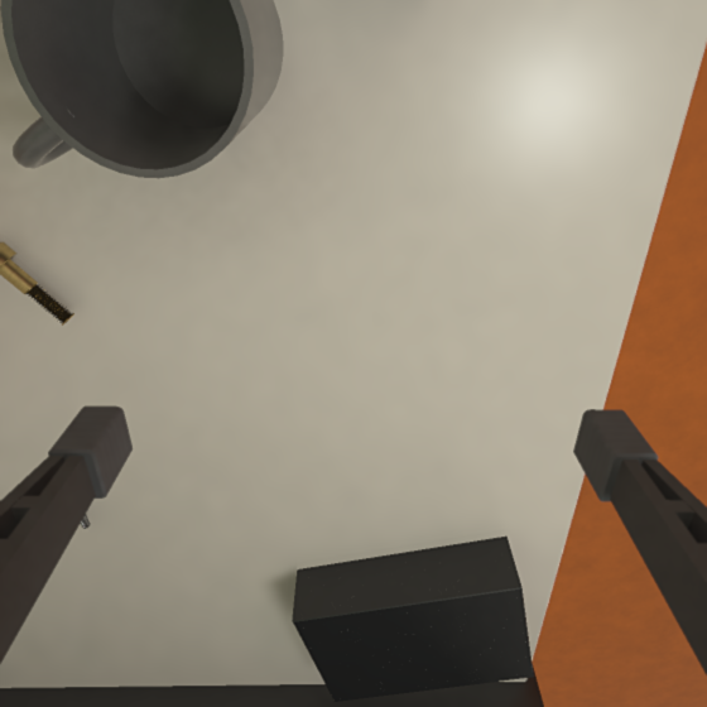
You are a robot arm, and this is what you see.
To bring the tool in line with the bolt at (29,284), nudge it left.
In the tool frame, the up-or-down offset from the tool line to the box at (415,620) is 29.4 centimeters down.
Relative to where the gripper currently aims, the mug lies 9.8 centimeters to the left and 6.3 centimeters up.
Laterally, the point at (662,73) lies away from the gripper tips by 14.2 centimeters to the right.
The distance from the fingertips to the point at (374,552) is 34.0 centimeters.
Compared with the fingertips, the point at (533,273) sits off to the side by 10.0 centimeters to the right.
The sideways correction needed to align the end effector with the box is 4.6 centimeters to the right.
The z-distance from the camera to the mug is 24.7 centimeters.
